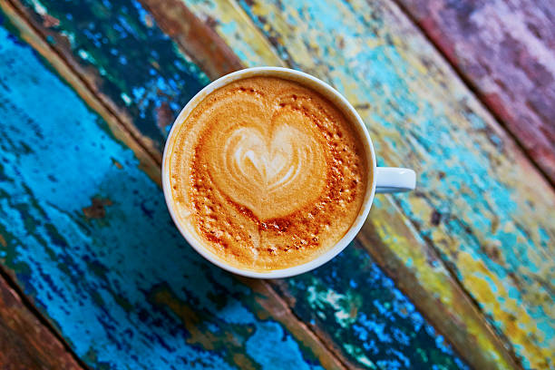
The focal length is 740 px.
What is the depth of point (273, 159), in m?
0.34
